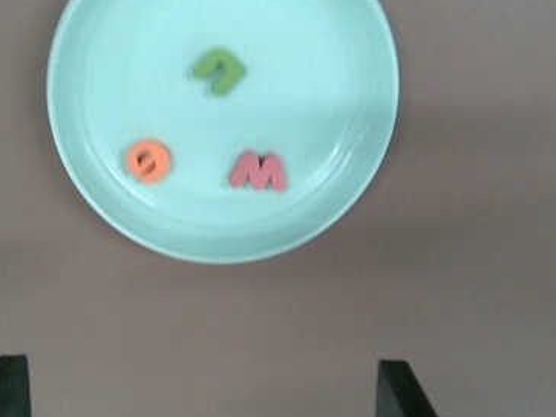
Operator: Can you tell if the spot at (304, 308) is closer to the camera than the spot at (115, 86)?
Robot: No
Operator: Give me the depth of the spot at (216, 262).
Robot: About 39.0 centimeters
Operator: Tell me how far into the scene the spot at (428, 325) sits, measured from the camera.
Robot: About 43.5 centimeters
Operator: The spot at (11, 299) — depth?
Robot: About 37.5 centimeters
